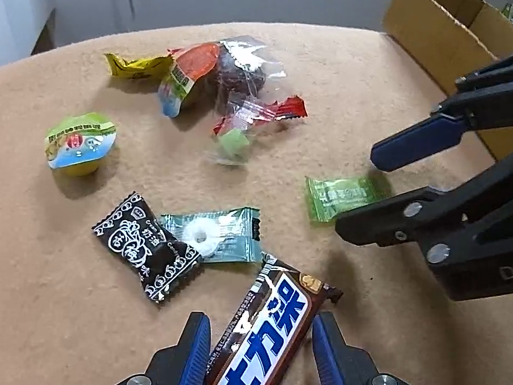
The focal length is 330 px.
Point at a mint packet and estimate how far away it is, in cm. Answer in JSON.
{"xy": [214, 234], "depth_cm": 14.3}
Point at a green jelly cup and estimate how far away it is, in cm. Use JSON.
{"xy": [80, 143], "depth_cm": 13.9}
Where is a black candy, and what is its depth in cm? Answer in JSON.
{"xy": [145, 245], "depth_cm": 13.6}
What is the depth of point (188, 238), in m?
0.142
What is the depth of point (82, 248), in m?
0.138
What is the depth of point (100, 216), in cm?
14.6
